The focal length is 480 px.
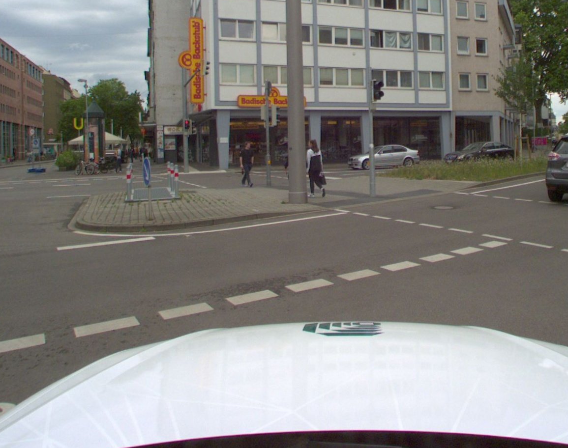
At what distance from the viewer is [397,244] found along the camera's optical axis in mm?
7213

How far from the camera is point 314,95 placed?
31165 millimetres

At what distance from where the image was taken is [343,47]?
31.2 m

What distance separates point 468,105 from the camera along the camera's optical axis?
34.8 m

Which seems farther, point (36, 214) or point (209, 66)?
point (209, 66)

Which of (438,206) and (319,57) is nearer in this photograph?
(438,206)

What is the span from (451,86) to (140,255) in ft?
106

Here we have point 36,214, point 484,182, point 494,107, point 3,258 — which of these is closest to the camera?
point 3,258

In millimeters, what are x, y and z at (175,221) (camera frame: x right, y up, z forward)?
(-2080, 88, 9837)

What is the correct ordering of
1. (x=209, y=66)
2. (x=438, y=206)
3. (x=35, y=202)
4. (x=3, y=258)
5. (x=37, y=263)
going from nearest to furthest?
(x=37, y=263)
(x=3, y=258)
(x=438, y=206)
(x=35, y=202)
(x=209, y=66)

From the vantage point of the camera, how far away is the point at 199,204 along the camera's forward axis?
12.8 m

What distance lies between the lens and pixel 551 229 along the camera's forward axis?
792 cm

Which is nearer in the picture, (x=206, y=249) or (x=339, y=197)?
(x=206, y=249)

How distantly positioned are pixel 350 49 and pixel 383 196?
2105cm

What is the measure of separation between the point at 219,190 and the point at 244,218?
23.1 ft

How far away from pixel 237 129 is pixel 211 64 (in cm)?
605

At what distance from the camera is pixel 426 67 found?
108 ft

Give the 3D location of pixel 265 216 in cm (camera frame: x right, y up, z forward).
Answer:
(-36, 19, 1074)

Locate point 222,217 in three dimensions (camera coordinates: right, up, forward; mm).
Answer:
(-1239, 177, 10259)

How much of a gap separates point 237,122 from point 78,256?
30.8 metres

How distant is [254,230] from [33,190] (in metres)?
14.5

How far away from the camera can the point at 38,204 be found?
1549 cm

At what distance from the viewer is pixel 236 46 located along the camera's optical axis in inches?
1159
